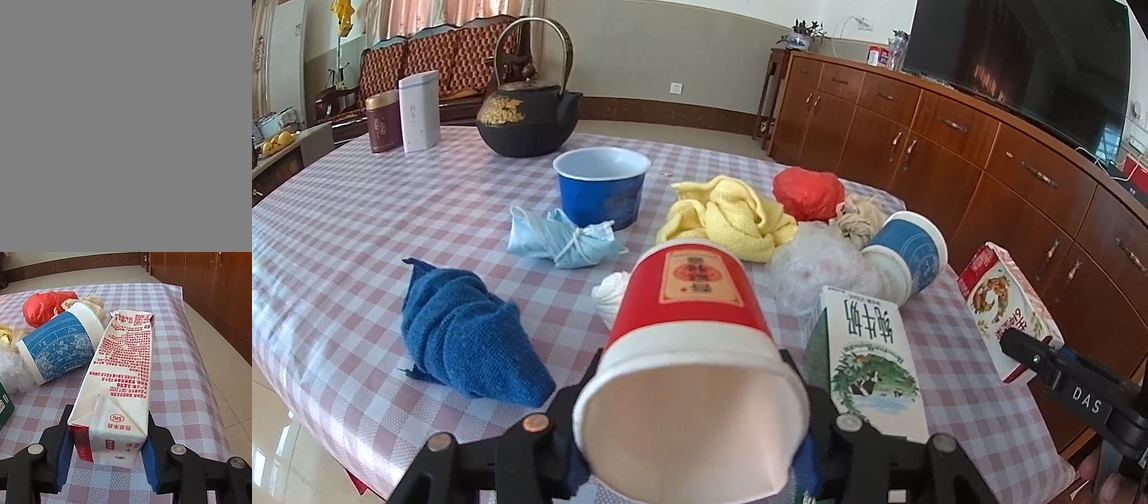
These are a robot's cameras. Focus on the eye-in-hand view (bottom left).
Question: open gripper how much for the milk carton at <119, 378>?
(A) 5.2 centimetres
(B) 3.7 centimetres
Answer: B

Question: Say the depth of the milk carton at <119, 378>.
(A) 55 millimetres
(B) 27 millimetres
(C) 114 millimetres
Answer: C

